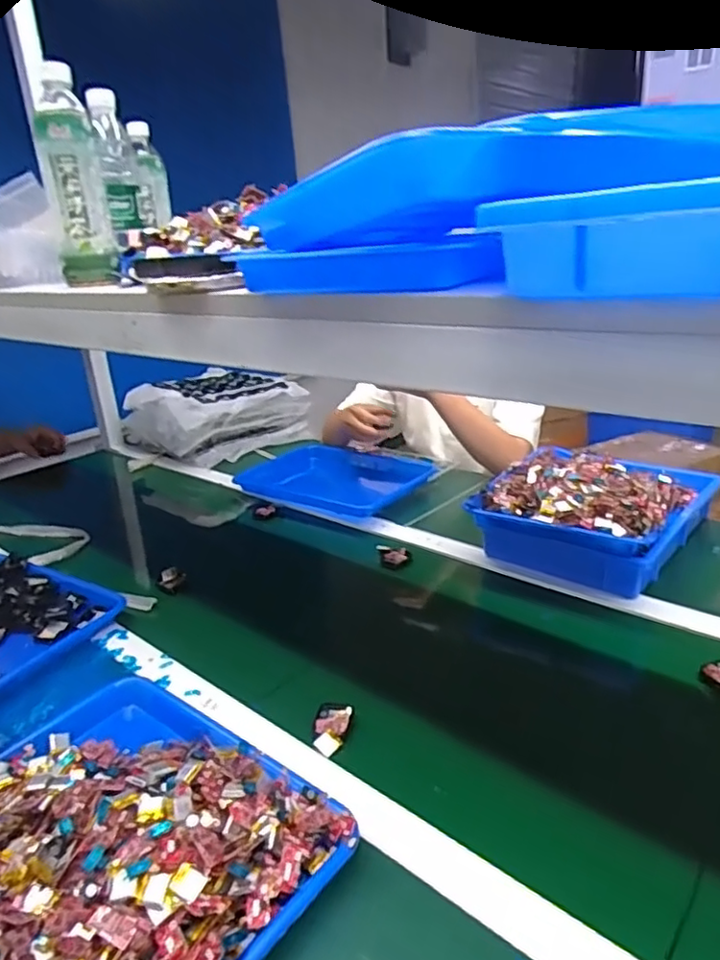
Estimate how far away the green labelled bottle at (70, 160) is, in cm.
69.2
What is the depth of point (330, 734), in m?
0.61
